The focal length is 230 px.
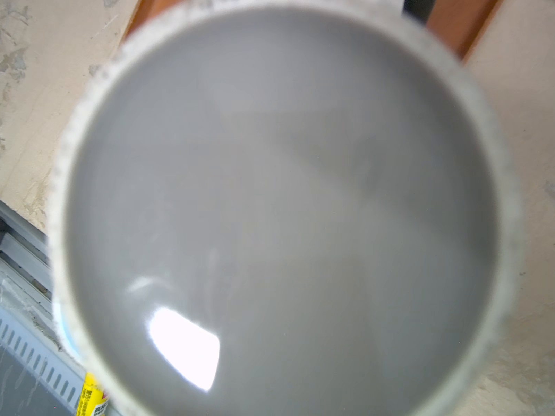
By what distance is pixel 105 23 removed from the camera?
0.23 meters

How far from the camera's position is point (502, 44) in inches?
7.08

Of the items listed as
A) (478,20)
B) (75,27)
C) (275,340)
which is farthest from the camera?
(75,27)

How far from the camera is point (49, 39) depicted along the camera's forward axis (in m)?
0.24

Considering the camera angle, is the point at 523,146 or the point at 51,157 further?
the point at 51,157

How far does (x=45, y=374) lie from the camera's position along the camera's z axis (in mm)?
243

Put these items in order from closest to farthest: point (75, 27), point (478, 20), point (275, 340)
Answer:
point (275, 340) → point (478, 20) → point (75, 27)

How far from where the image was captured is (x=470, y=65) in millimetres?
183

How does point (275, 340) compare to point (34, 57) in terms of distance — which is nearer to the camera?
point (275, 340)

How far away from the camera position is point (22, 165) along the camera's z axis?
24.8 centimetres

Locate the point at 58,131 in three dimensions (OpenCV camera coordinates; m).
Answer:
(-0.242, -0.079, 0.239)

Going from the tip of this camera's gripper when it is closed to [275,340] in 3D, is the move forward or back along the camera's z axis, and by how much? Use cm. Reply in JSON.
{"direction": "back", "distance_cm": 5.3}

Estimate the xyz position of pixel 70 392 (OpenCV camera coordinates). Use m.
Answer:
(-0.223, 0.186, 0.238)

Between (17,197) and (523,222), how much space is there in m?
0.48

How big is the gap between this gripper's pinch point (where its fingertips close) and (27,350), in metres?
0.33

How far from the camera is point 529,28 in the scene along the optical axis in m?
0.18

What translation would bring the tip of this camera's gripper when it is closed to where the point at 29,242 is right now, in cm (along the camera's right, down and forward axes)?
(-27.9, -1.2, 15.5)

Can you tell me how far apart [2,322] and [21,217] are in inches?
4.60

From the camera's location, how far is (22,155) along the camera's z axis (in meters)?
0.25

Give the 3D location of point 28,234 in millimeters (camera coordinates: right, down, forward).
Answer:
(-287, 29, 250)

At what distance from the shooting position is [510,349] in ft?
0.60

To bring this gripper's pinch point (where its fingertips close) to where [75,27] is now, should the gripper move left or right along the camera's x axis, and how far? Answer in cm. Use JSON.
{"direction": "left", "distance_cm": 21.0}

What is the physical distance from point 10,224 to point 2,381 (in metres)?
0.17

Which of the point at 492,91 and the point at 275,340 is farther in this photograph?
the point at 492,91

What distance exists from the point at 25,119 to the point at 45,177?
69mm

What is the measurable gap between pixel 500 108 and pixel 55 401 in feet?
1.60

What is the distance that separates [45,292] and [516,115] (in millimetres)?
463
